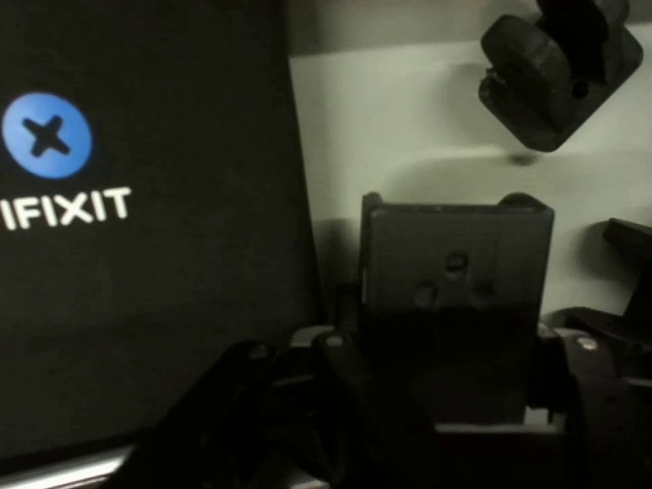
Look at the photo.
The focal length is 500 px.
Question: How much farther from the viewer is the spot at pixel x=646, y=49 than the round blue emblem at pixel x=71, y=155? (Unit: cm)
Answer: ~2.2cm

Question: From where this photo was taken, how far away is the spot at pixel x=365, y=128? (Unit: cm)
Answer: ~15.9cm

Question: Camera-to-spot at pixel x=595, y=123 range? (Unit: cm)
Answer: ~15.9cm

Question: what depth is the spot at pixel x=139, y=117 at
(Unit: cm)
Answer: ~13.0cm

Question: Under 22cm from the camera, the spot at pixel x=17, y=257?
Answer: yes

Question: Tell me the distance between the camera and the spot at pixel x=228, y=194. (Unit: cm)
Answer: ~14.2cm

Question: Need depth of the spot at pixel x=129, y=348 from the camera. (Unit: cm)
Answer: ~15.2cm

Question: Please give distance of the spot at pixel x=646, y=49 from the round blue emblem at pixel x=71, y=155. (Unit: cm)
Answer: ~17.1cm

